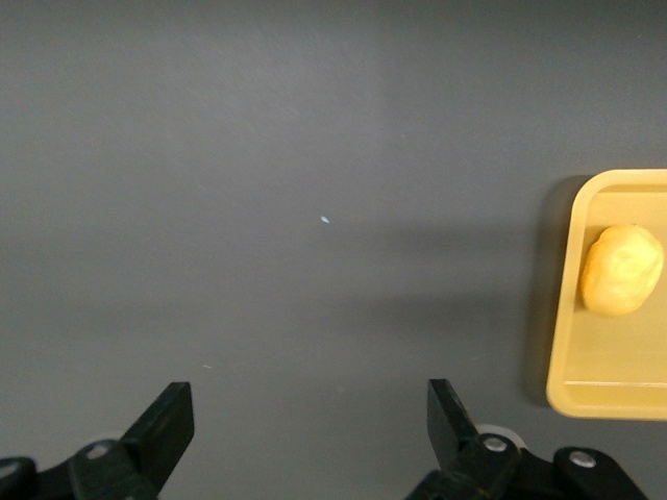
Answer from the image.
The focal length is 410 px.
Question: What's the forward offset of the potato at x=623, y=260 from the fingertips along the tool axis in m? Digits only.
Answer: 0.209

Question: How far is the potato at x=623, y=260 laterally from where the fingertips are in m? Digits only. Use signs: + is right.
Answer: +0.274

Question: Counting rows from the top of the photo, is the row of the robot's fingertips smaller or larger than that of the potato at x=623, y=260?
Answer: larger

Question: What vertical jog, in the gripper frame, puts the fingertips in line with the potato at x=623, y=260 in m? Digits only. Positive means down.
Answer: -0.038

